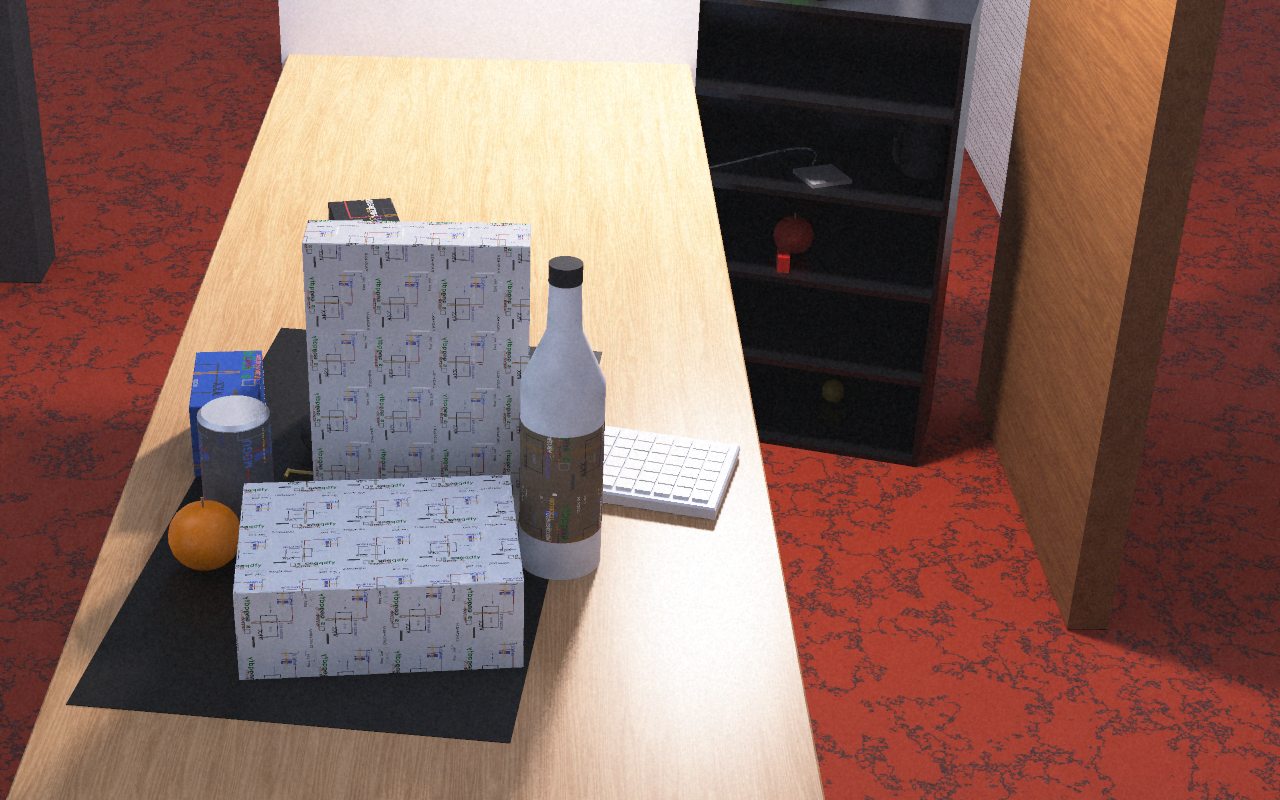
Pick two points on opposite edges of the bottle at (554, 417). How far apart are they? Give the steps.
Actual size: about 7.4 cm
Edges: (520, 417), (604, 418)
Size in pixels = sqrt((604 - 520)^2 + (418 - 417)^2) = 84 px
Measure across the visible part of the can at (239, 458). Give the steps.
Actual size: about 6.5 cm
Edges: (200, 462), (272, 456)
Size in pixels = sqrt((272 - 200)^2 + (462 - 456)^2) = 72 px
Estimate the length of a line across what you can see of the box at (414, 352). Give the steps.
Actual size: about 24.3 cm
Edges: (412, 477), (417, 222)
Size in pixels = sqrt((417 - 412)^2 + (477 - 222)^2) = 255 px
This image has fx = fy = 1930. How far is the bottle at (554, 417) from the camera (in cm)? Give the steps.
Distance = focal length * actual size / size in pixels = 1930 * 7.4 / 84 = 170.0 cm
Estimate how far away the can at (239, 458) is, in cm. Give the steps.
Distance = focal length * actual size / size in pixels = 1930 * 6.5 / 72 = 174.2 cm
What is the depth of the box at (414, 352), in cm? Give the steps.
Distance = focal length * actual size / size in pixels = 1930 * 24.3 / 255 = 183.9 cm
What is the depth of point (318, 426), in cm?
176.0
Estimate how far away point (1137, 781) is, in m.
2.74
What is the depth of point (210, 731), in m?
1.56
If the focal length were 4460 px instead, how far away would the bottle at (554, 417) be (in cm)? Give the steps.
Distance = focal length * actual size / size in pixels = 4460 * 7.4 / 84 = 392.9 cm
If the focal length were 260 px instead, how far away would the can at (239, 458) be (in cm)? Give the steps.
Distance = focal length * actual size / size in pixels = 260 * 6.5 / 72 = 23.5 cm
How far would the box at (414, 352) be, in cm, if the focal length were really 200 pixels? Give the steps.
Distance = focal length * actual size / size in pixels = 200 * 24.3 / 255 = 19.1 cm
